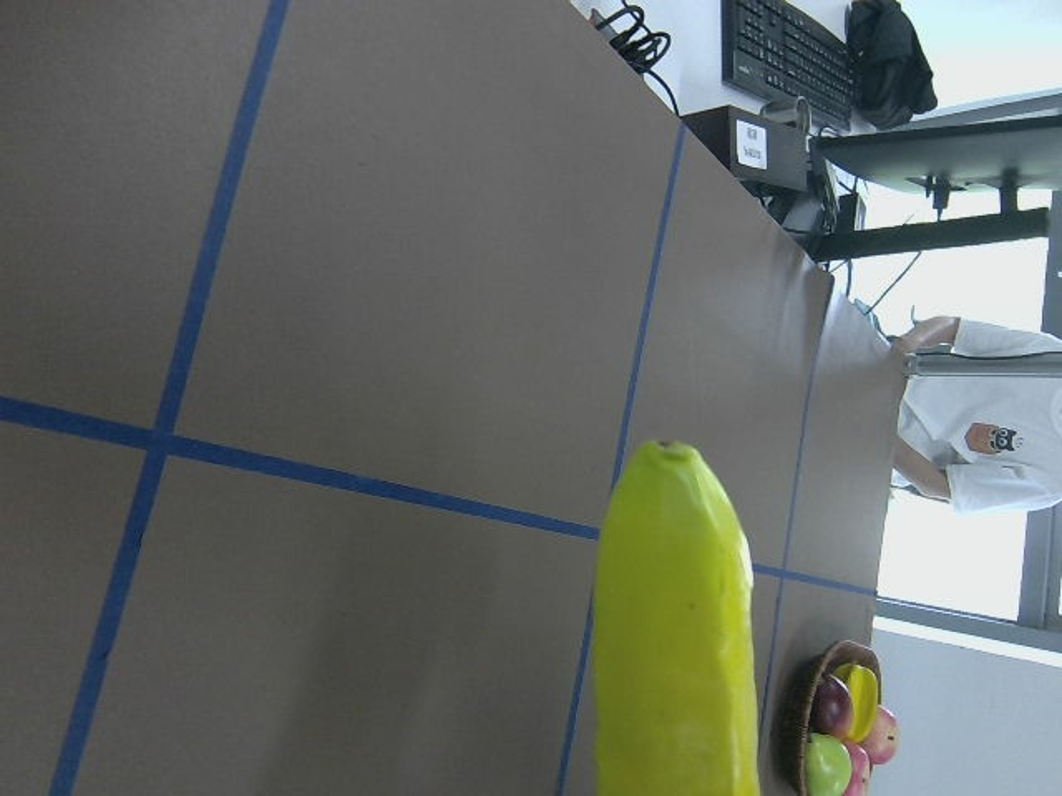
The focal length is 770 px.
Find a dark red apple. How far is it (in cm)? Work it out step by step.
Position in the image: (832, 705)
Edge pixels: (826, 734), (841, 681)
Size in pixels = √((841 - 826)² + (734 - 681)²) = 55 px
Actual size ≈ 7.1 cm
Depth = focal length · actual size / size in pixels = 770 · 7.1 / 55 = 99.4 cm
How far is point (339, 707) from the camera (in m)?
0.466
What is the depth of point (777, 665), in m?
0.958
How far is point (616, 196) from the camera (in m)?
0.657
